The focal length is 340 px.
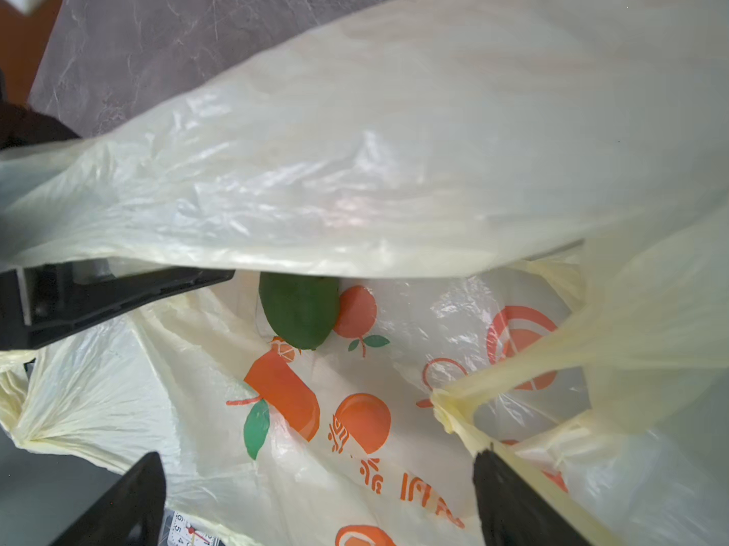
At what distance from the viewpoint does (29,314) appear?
103 millimetres

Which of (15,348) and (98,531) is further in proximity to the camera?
(15,348)

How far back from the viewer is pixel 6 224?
0.080m

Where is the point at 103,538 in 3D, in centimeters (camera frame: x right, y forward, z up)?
(-5.2, 6.3, -5.0)

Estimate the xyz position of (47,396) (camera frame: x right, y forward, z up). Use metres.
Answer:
(-0.160, 0.155, -0.058)

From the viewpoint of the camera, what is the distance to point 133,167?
76 millimetres

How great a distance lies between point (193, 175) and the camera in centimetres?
7.2

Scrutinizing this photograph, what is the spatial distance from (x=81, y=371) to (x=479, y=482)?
0.625ft

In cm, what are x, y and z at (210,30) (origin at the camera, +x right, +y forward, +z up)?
(-17.0, 36.1, 25.1)

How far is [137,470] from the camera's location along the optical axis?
77 millimetres

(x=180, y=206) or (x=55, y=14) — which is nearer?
(x=180, y=206)

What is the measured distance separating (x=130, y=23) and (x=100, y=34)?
1.94 inches

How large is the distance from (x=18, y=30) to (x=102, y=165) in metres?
0.584

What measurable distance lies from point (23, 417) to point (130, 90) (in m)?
0.377

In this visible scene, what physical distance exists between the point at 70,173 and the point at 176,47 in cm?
39.3

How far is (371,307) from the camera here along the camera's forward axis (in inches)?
11.88

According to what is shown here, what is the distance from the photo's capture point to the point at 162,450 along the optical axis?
19.2 cm

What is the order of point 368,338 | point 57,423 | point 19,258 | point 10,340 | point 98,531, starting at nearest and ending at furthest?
point 98,531, point 19,258, point 10,340, point 57,423, point 368,338

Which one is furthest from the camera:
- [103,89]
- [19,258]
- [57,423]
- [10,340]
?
[103,89]

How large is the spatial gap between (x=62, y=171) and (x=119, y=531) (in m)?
0.080

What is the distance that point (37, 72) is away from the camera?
0.425 m

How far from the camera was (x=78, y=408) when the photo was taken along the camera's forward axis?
167mm

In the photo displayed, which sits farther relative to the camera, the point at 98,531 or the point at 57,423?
the point at 57,423
